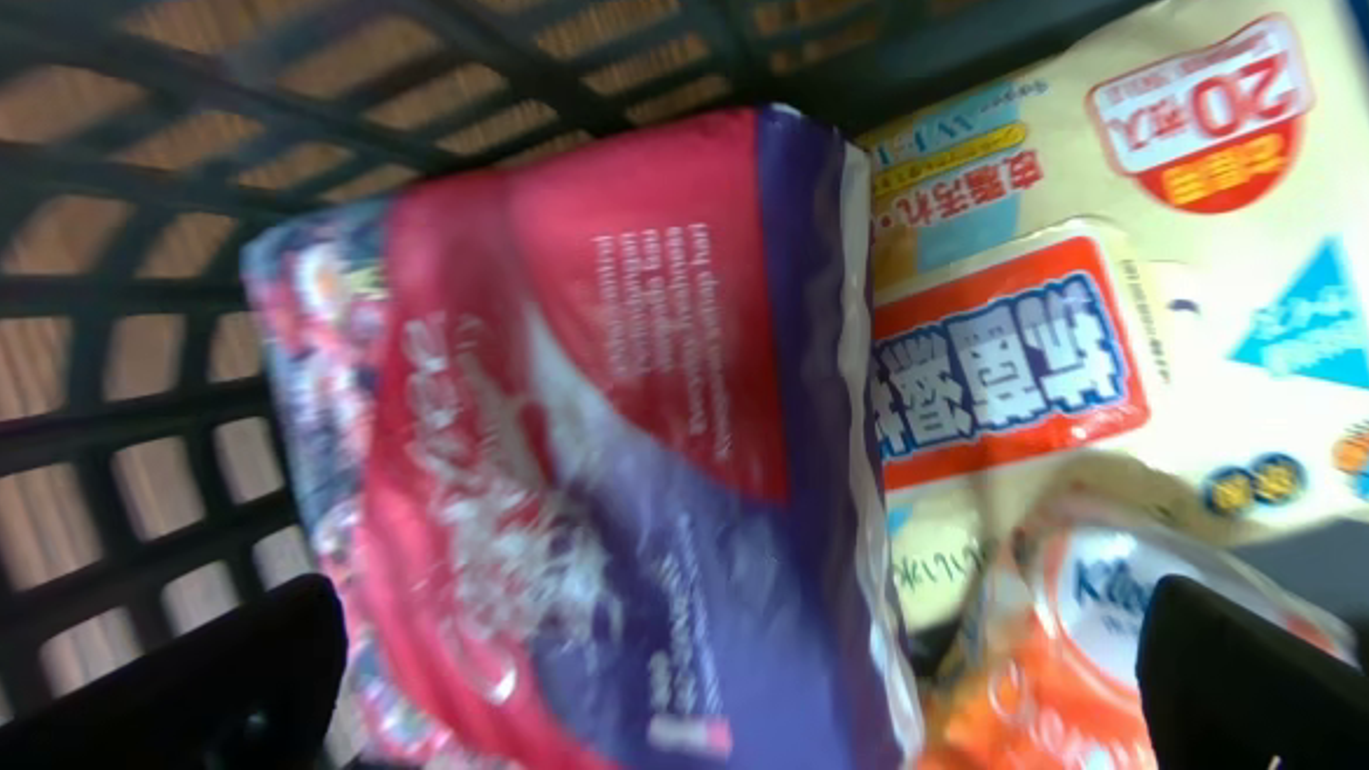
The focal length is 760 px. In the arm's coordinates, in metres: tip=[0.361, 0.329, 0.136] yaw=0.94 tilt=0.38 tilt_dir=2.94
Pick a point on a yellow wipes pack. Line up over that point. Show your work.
Yellow wipes pack: pixel (1159, 286)
Spot straight below the gripper: (753, 532)
Gap right in the picture ≈ 0.079 m
Gap up in the picture ≈ 0.041 m
Picture right, in the arm's axes = (cos(yaw), sin(yaw)) = (cos(0.94), sin(0.94)) = (0.590, 0.808)
Picture up, in the arm's axes = (-sin(yaw), cos(yaw)) = (-0.808, 0.590)
Move = gap right × picture right + gap up × picture up = 0.079 × (0.590, 0.808) + 0.041 × (-0.808, 0.590) = (0.013, 0.088) m
New position = tip + move = (0.361, 0.329) + (0.013, 0.088) = (0.374, 0.417) m
Distance to move = √(0.013² + 0.088²) = 0.089 m
Lined up to begin with (within 0.02 m)? 0.089 ≥ 0.02, so no
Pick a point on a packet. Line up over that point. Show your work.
Packet: pixel (567, 328)
Spot straight below the gripper: (753, 532)
Gap right in the picture ≈ -0.033 m
Gap up in the picture ≈ 0.033 m
Picture right, in the arm's axes = (cos(yaw), sin(yaw)) = (cos(0.94), sin(0.94)) = (0.590, 0.808)
Picture up, in the arm's axes = (-sin(yaw), cos(yaw)) = (-0.808, 0.590)
Move = gap right × picture right + gap up × picture up = -0.033 × (0.590, 0.808) + 0.033 × (-0.808, 0.590) = (-0.046, -0.007) m
New position = tip + move = (0.361, 0.329) + (-0.046, -0.007) = (0.315, 0.322) m
Distance to move = √((-0.046)² + (-0.007)²) = 0.047 m
Lined up to begin with (within 0.02 m)? 0.047 ≥ 0.02, so no
